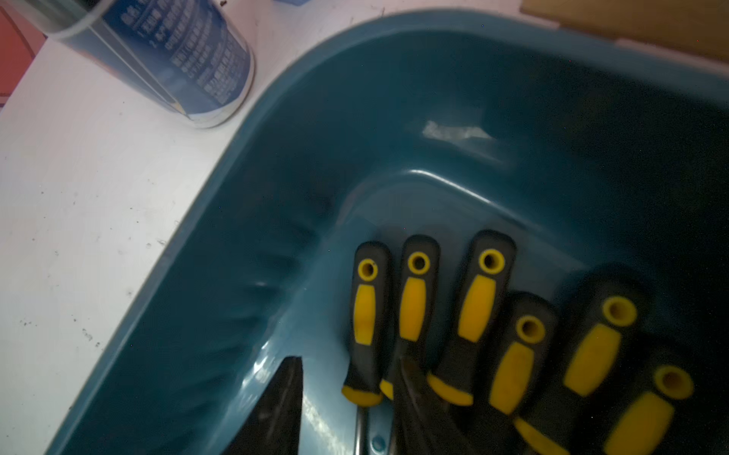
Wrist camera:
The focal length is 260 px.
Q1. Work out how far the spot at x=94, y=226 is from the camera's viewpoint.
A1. 0.182 metres

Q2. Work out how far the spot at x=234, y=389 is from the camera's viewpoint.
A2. 0.131 metres

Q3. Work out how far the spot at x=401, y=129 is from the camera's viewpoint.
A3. 0.102 metres

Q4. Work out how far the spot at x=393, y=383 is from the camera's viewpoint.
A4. 0.107 metres

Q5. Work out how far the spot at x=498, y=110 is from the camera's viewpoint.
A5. 0.072 metres

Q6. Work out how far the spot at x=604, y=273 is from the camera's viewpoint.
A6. 0.095 metres

